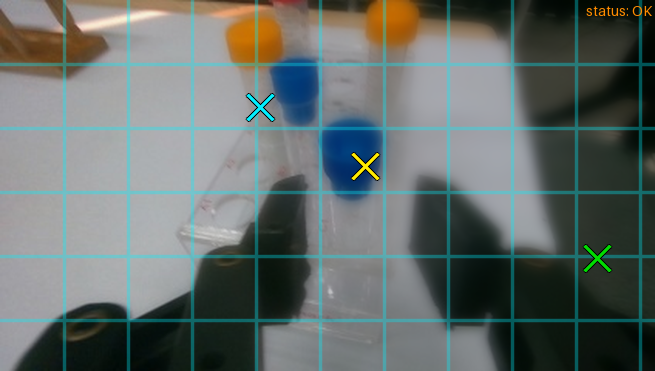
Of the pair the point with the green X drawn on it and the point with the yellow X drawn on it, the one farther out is the point with the green X drawn on it.
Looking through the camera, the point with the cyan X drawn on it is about 0.144 m away.
